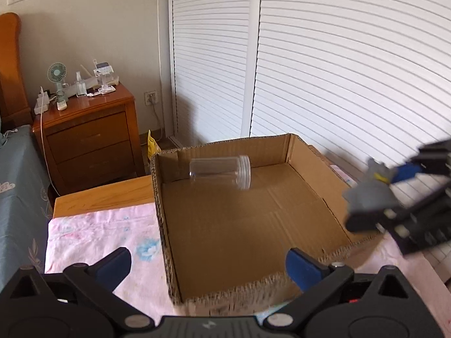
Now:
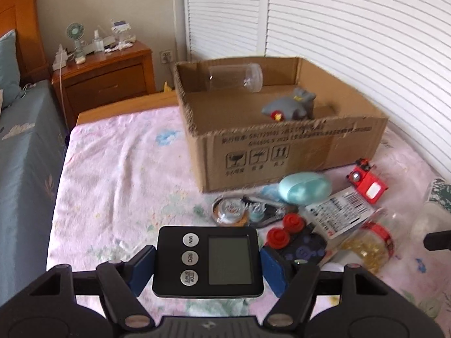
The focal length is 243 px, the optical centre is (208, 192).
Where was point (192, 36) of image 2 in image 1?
[177, 78]
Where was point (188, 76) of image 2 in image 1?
[168, 166]
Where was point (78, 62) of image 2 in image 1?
[60, 108]
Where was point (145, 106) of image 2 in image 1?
[124, 198]
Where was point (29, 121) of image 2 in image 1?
[9, 179]
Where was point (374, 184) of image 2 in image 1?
hidden
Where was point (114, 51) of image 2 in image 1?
[96, 95]
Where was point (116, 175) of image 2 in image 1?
hidden
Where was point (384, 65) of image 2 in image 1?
[381, 129]
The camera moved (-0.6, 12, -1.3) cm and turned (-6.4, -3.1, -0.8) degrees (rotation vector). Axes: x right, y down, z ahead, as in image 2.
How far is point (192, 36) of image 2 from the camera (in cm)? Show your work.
In image 1: (177, 78)
Lens distortion: too large to triangulate
Depth by eye ≈ 123.1 cm
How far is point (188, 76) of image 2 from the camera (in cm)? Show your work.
In image 1: (168, 166)
Lens distortion: too large to triangulate
Depth by eye ≈ 39.0 cm
